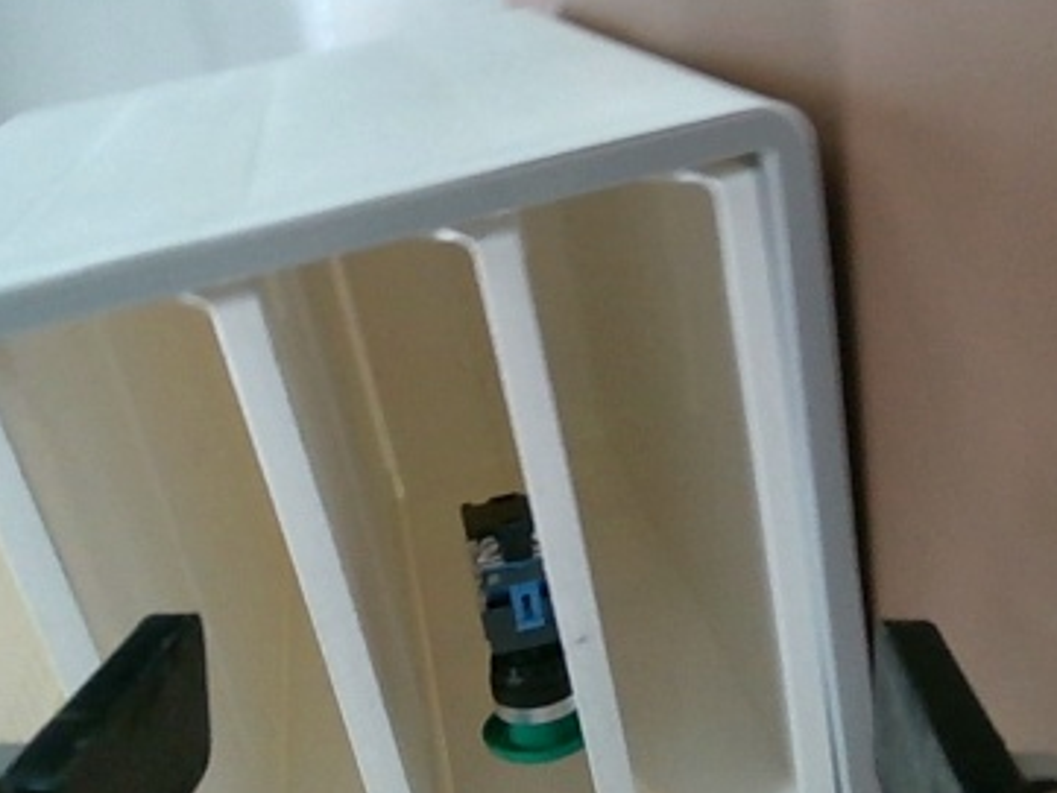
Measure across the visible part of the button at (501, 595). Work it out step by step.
Real size ≈ 8.4 cm
Endpoints: (482, 504), (538, 761)
Size in pixels = √((538 − 482)² + (761 − 504)²) = 263 px
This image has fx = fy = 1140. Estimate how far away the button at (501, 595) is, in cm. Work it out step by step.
Distance from the camera = focal length × real size / size in pixels = 1140 × 8.4 / 263 = 36.4 cm
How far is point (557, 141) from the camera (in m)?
0.29
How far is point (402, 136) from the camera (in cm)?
34.4
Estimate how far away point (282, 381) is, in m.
0.29
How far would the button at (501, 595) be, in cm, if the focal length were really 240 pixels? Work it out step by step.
Distance from the camera = focal length × real size / size in pixels = 240 × 8.4 / 263 = 7.7 cm
